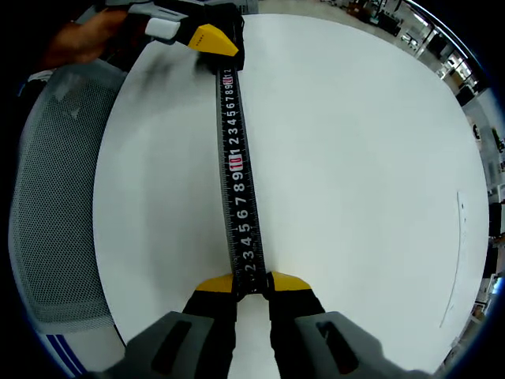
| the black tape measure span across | 0.021 m |
